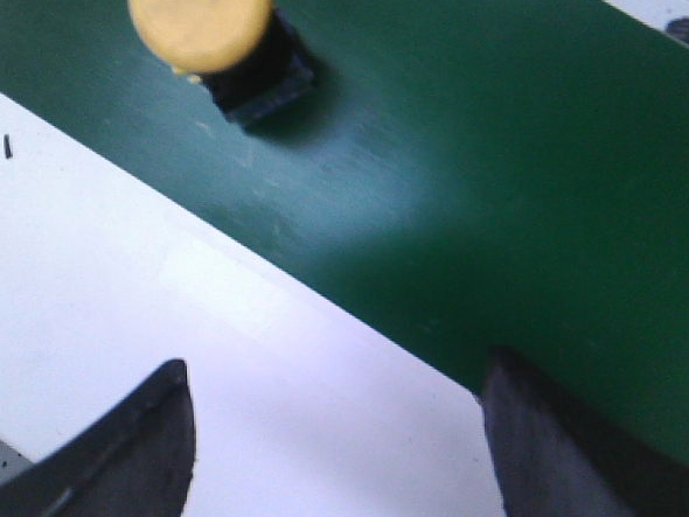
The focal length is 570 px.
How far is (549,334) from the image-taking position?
218 mm

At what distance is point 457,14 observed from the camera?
217mm

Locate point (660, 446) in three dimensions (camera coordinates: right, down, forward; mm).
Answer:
(115, 68, 216)

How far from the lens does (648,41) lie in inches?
8.37

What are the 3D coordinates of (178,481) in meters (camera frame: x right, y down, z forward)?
(-0.030, 0.040, 0.104)

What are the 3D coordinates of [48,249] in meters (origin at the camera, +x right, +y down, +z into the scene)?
(-0.155, -0.005, 0.300)

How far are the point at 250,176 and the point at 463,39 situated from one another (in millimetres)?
96

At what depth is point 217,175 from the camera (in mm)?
224

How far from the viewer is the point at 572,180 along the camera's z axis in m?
0.216

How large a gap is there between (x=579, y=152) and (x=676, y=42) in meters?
0.052

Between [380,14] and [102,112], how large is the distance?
11.5 cm

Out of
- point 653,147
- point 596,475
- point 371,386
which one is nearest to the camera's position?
point 596,475

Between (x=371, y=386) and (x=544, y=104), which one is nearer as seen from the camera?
(x=544, y=104)

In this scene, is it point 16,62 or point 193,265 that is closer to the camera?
point 16,62

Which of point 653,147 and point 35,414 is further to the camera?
point 35,414

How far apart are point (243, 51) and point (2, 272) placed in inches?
8.91

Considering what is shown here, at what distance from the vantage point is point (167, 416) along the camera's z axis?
98 millimetres

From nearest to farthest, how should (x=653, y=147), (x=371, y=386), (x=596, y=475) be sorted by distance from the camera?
(x=596, y=475) < (x=653, y=147) < (x=371, y=386)

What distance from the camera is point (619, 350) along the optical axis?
21.6 centimetres

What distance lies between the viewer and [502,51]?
0.709 feet

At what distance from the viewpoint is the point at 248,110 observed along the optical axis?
194 millimetres

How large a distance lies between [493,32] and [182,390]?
6.99 inches

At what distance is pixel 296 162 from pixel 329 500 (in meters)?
0.174
